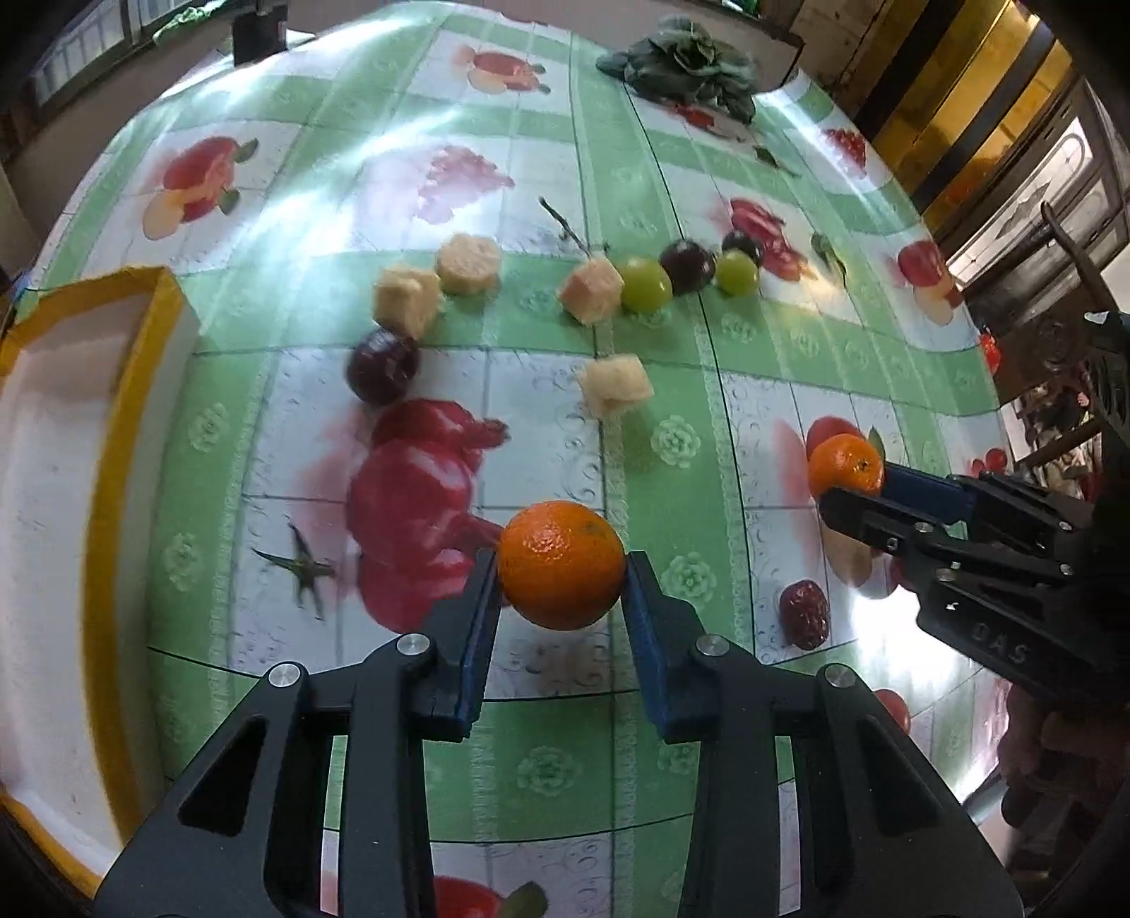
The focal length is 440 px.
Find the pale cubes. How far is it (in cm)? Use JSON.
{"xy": [613, 385], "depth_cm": 15.5}
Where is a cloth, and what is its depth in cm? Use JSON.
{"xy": [707, 396], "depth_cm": 18.9}
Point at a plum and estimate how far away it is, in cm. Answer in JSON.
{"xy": [382, 364], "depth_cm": 14.4}
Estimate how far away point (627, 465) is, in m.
0.17
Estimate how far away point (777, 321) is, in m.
0.22
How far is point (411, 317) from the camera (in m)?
0.16
